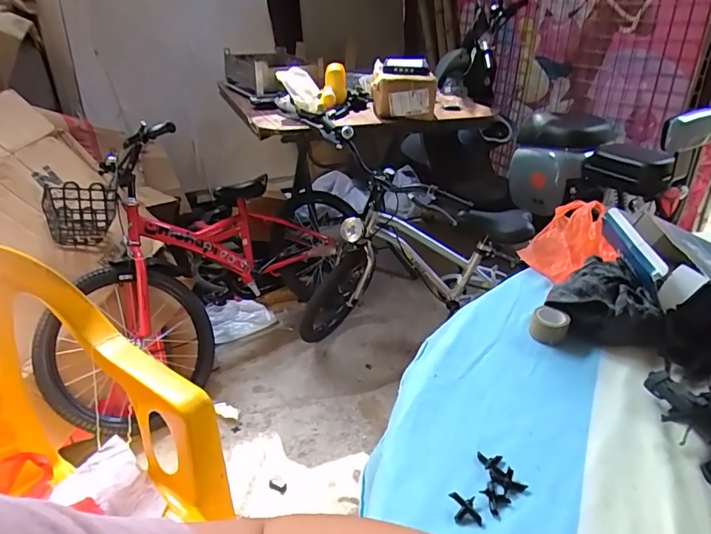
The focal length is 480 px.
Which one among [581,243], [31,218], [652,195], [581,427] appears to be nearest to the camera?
[581,427]

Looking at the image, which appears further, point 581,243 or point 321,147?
point 321,147

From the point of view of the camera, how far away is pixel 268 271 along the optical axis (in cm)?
184.7

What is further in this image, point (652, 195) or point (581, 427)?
point (652, 195)

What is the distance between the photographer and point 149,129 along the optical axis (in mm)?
1504

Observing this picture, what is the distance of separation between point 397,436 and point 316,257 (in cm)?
164.1

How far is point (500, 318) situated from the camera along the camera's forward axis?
21.66 inches

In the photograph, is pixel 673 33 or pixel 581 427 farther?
pixel 673 33

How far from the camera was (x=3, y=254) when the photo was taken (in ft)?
2.644

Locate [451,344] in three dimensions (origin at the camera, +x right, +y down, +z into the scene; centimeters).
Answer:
(10.4, 8.4, 51.5)

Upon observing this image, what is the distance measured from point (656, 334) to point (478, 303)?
7.35 inches

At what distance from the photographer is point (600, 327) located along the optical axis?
49.8 cm

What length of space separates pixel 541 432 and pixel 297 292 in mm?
1771

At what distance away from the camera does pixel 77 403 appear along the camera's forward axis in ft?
4.417

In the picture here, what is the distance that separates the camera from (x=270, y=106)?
173.1 cm

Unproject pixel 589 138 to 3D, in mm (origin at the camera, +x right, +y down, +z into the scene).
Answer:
(1015, -557, 2061)

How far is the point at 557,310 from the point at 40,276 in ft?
2.786

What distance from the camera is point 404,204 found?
2845 mm

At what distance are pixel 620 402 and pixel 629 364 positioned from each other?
0.062m

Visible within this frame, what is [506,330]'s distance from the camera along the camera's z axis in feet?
1.732

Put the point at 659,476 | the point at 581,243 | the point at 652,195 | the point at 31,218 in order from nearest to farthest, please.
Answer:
the point at 659,476, the point at 581,243, the point at 31,218, the point at 652,195

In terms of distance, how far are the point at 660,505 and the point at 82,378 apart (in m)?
1.405

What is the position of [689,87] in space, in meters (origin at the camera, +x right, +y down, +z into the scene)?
(1.587, -0.851, 2.261)
